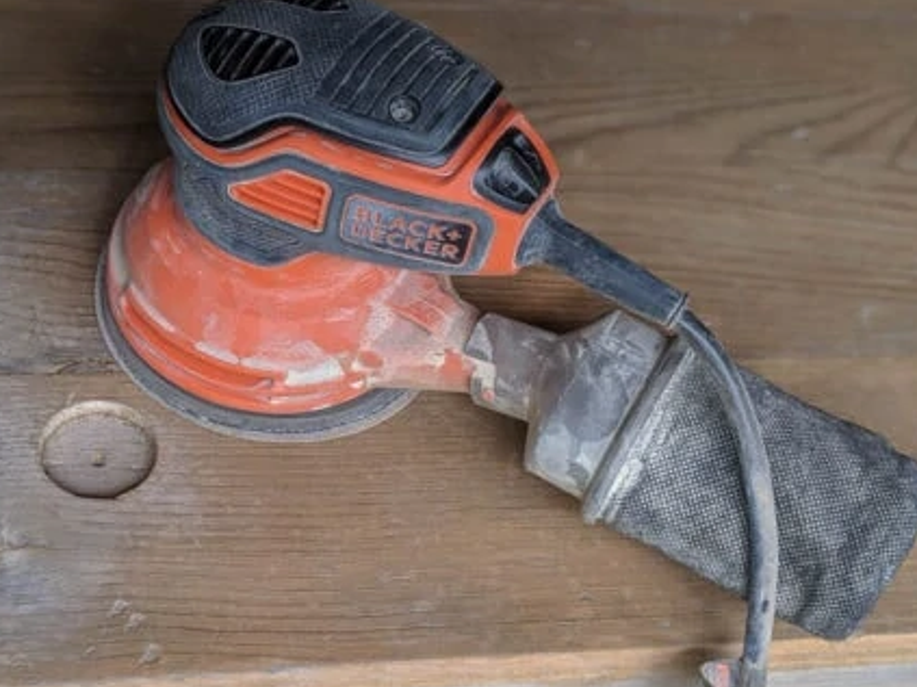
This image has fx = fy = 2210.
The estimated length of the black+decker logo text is 4.6cm.
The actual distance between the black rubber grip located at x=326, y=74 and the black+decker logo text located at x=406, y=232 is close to 6.1cm.
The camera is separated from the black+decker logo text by 76.6cm.
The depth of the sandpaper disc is 84.3cm.
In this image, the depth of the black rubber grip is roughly 75.8cm.
